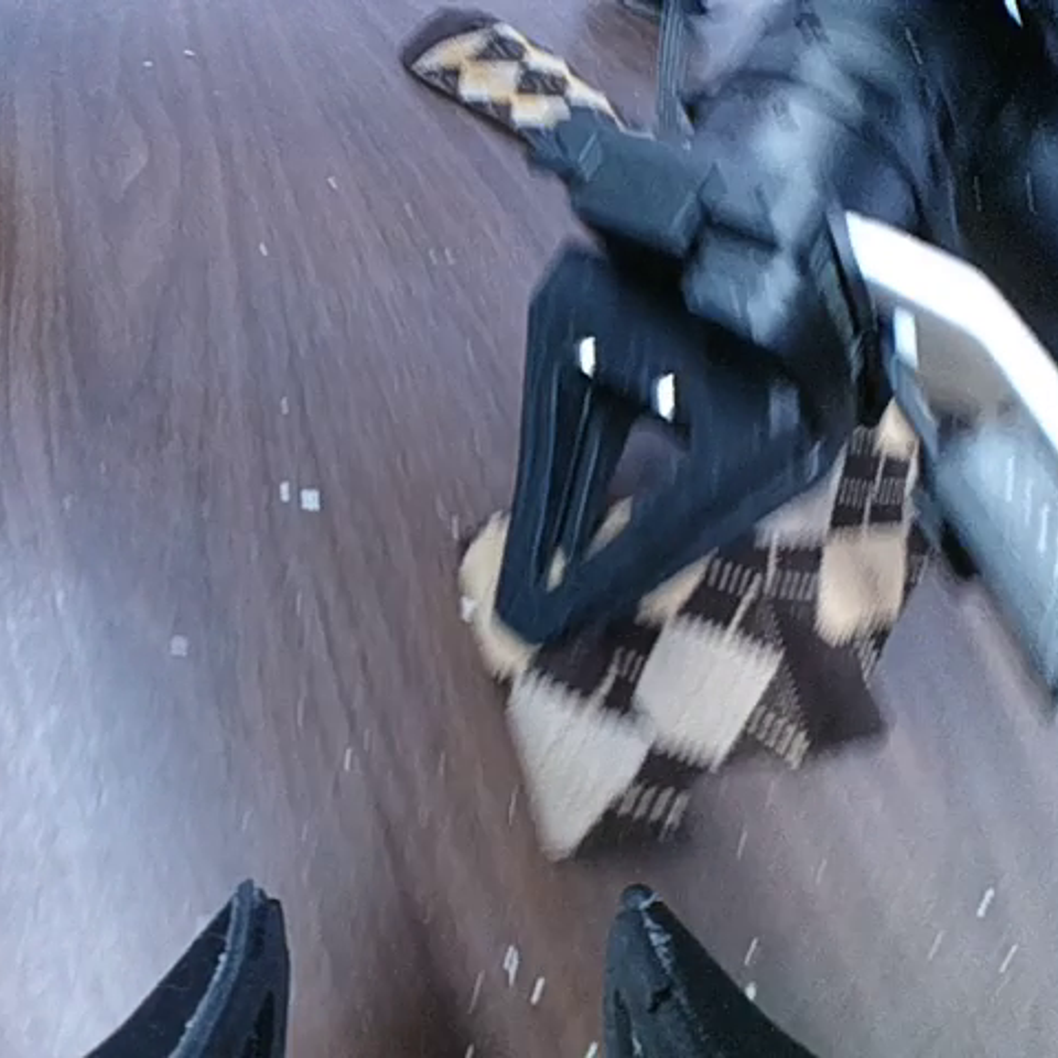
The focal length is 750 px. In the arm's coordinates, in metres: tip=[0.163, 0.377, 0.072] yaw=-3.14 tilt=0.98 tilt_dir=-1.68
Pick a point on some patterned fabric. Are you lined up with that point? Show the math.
Patterned fabric: at (746, 660)
Spot straight below the gripper: (399, 932)
Error right in the picture ≈ 0.092 m
Error up in the picture ≈ 0.065 m
Picture right, in the arm's axes = (cos(yaw), sin(yaw)) = (cos(-3.14), sin(-3.14)) = (-1.000, -0.002)
Picture up, in the arm's axes = (-sin(yaw), cos(yaw)) = (0.002, -1.000)
Move = error right × picture right + error up × picture up = 0.092 × (-1.000, -0.002) + 0.065 × (0.002, -1.000) = (-0.092, -0.065) m
New position = tip + move = (0.163, 0.377) + (-0.092, -0.065) = (0.071, 0.312) m
Distance to move = √((-0.092)² + (-0.065)²) = 0.113 m
Lined up (within 0.02 m)? 0.113 ≥ 0.02, so no
